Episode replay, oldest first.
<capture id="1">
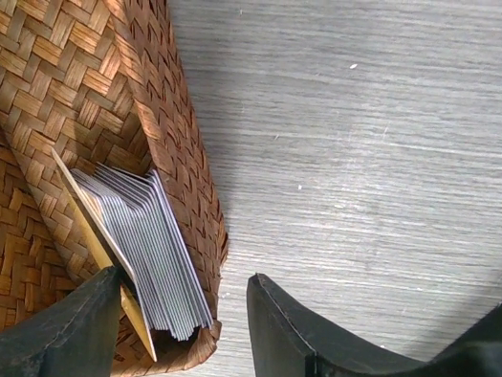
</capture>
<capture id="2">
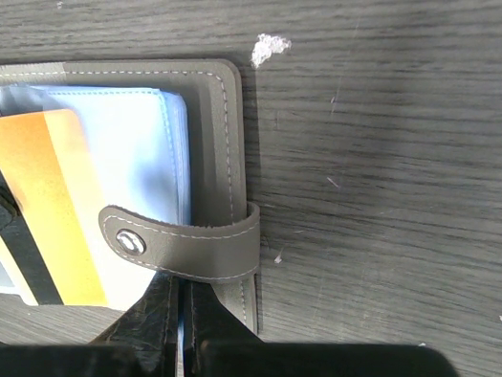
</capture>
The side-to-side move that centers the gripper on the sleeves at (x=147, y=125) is 0.01 meters left.
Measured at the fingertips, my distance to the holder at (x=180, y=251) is 0.03 meters.
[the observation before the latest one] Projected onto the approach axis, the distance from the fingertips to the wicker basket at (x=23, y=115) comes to 0.09 meters.
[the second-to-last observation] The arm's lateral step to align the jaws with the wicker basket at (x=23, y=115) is 0.08 meters left.
